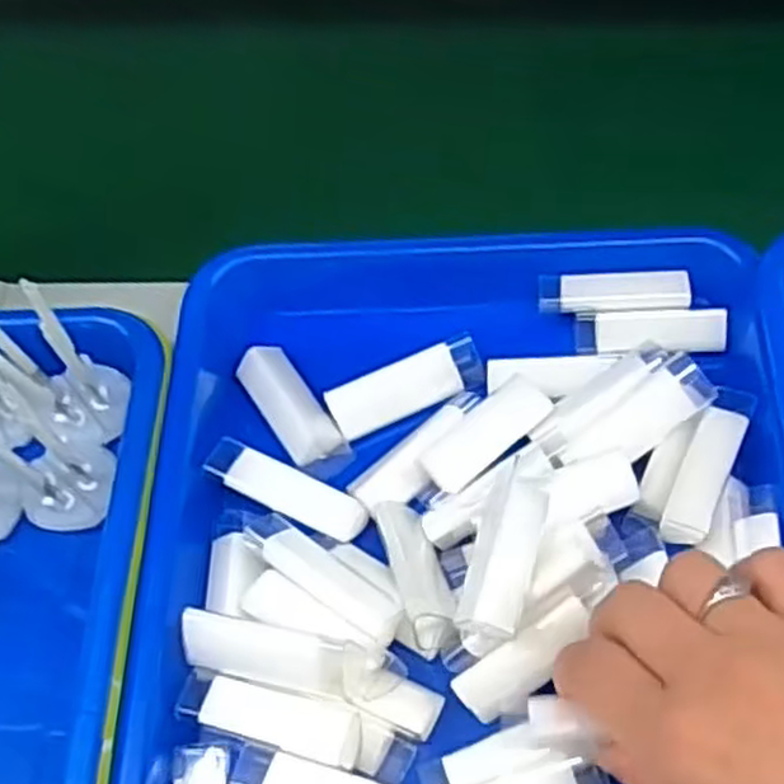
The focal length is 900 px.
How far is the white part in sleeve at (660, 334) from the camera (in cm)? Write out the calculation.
Endpoints: (593, 332), (728, 330)
True size ~ 5.8 cm
Apparent size = sqrt((728 - 593)**2 + (332 - 330)**2) = 135 px
Distance from the camera = focal length * true size / apparent size = 900 * 5.8 / 135 = 38.7 cm
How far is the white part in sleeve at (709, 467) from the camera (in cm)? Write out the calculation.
Endpoints: (727, 408), (676, 545)
True size ~ 5.7 cm
Apparent size = sqrt((727 - 676)**2 + (545 - 408)**2) = 146 px
Distance from the camera = focal length * true size / apparent size = 900 * 5.7 / 146 = 35.1 cm
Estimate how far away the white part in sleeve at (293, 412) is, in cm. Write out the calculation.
Endpoints: (250, 347), (335, 473)
True size ~ 6.3 cm
Apparent size = sqrt((335 - 250)**2 + (473 - 347)**2) = 152 px
Distance from the camera = focal length * true size / apparent size = 900 * 6.3 / 152 = 37.3 cm
